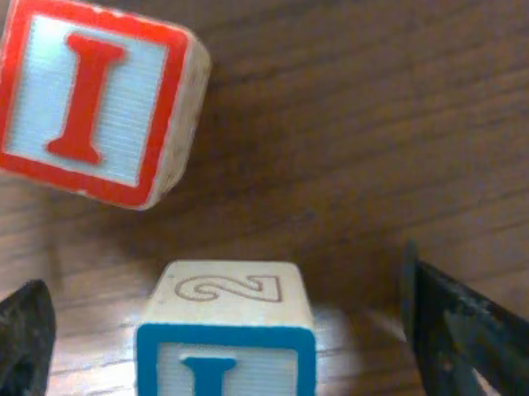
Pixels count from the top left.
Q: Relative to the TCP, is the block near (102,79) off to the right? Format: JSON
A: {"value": false}
